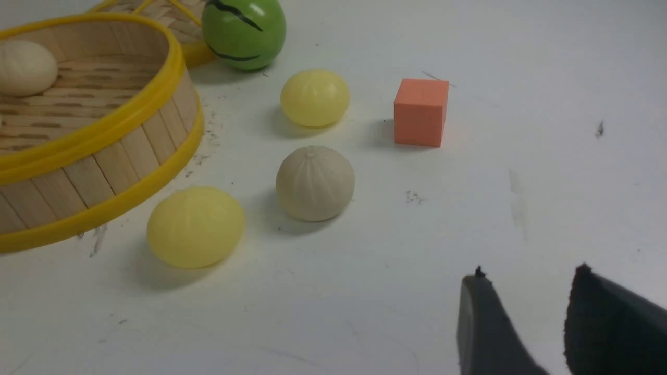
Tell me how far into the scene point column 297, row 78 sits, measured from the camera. 14.6 inches.
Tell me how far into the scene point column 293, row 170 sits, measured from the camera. 11.4 inches.
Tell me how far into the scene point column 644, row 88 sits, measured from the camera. 15.2 inches.
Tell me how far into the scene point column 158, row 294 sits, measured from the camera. 11.0 inches.
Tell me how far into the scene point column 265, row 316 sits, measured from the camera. 10.3 inches.
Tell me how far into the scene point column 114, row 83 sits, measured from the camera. 16.3 inches.
